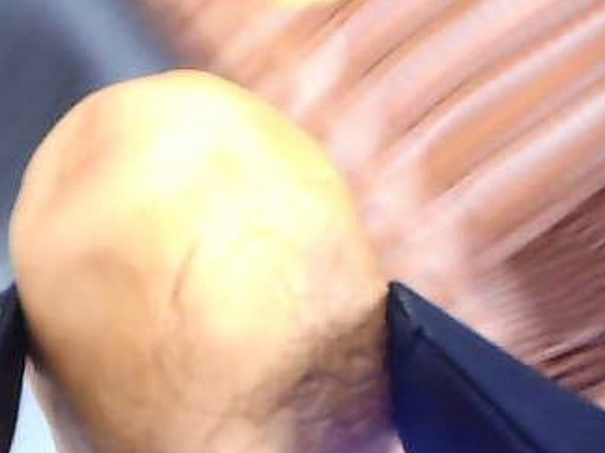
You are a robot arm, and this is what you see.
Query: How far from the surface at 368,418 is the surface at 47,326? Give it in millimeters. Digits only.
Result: 54
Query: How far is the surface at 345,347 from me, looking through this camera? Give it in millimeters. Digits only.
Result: 138
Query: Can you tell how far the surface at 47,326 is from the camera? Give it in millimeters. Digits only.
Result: 133
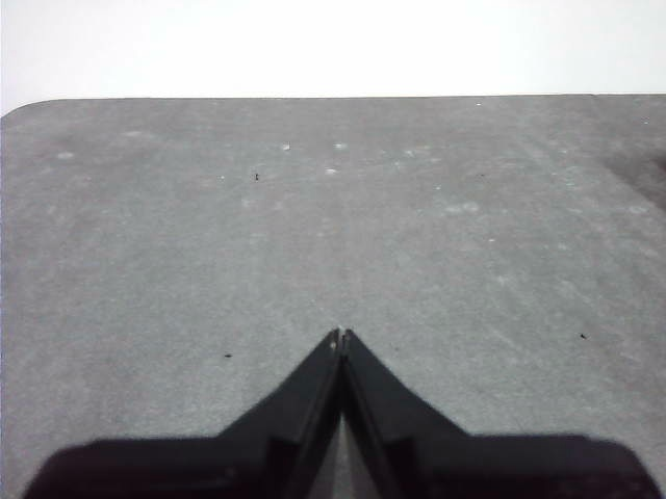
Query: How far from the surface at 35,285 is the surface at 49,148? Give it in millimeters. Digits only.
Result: 267
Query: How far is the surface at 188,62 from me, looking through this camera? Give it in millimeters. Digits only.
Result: 660
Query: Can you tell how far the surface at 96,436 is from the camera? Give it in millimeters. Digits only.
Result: 234
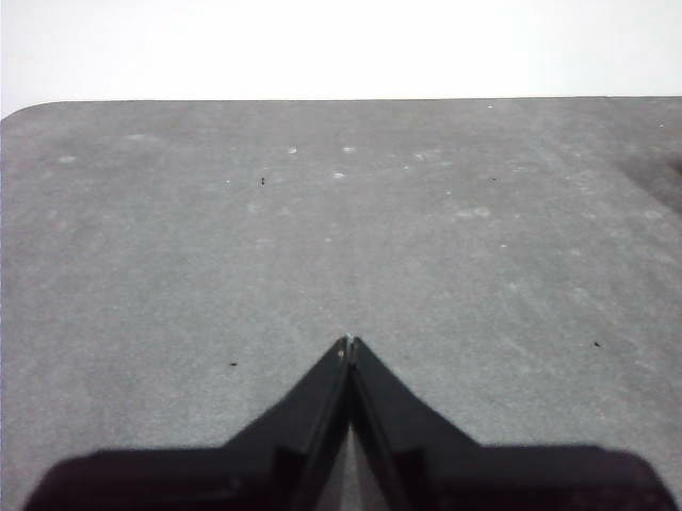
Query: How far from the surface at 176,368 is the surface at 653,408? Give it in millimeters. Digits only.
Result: 259
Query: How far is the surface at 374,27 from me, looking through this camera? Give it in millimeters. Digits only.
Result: 647
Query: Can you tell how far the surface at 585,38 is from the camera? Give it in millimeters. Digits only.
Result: 672
